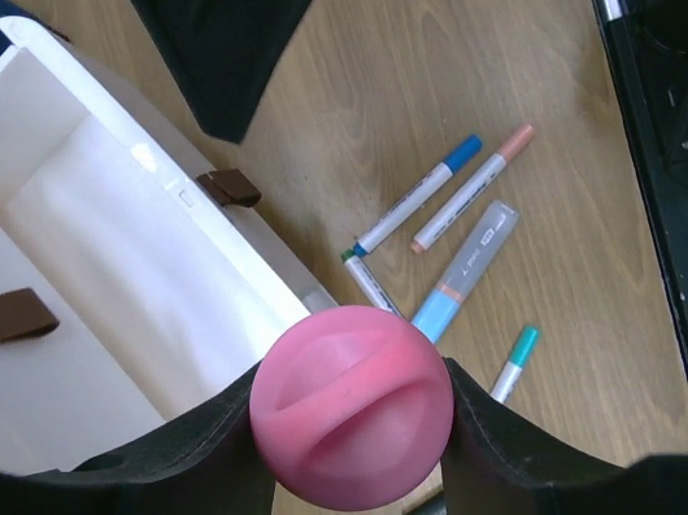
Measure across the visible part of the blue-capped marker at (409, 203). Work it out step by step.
Physical size ≈ 12.3 cm
Opposite edges: (356, 253), (478, 139)
Size in pixels = √((478 - 356)² + (253 - 139)²) = 167 px
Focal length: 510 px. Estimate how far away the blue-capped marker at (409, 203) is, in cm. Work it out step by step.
Depth = focal length × physical size / size in pixels = 510 × 12.3 / 167 = 37.6 cm
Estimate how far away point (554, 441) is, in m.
0.085
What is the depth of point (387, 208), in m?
0.388
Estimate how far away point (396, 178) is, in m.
0.386
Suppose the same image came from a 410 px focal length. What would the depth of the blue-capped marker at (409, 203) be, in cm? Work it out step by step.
Depth = focal length × physical size / size in pixels = 410 × 12.3 / 167 = 30.2 cm
